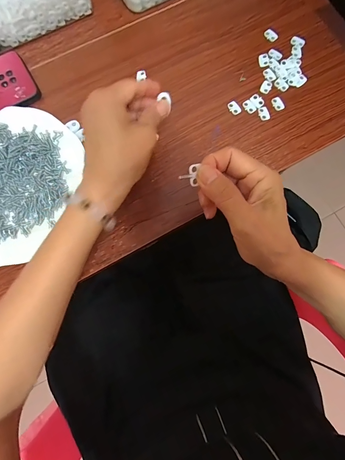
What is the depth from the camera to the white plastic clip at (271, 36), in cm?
38.7
